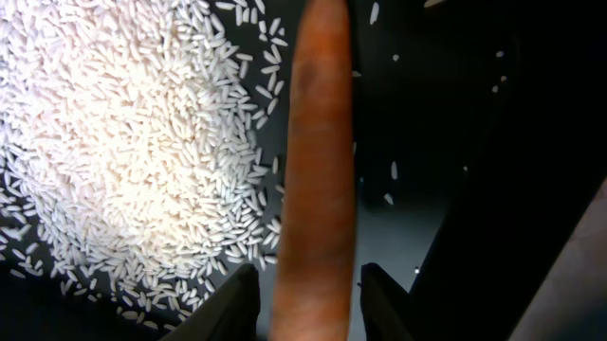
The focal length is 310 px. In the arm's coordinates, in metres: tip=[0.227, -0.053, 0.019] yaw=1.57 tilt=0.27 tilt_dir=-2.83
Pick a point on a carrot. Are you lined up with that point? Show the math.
Carrot: at (310, 315)
Where the gripper would land: (303, 278)
Offset right in the image ~ 0.003 m
Offset up in the image ~ -0.012 m
Image right, in the arm's axes = (cos(yaw), sin(yaw)) = (cos(1.57), sin(1.57)) = (0.001, 1.000)
Image up, in the arm's axes = (-sin(yaw), cos(yaw)) = (-1.000, 0.001)
Move = offset right * image right + offset up * image up = 0.003 * (0.001, 1.000) + (-0.012) * (-1.000, 0.001) = (0.012, 0.003) m
Goal = tip + move = (0.227, -0.053) + (0.012, 0.003) = (0.239, -0.050) m
Length of the move = sqrt(0.012**2 + 0.003**2) = 0.012 m
Lined up (within 0.02 m)? 0.012 < 0.02, so yes
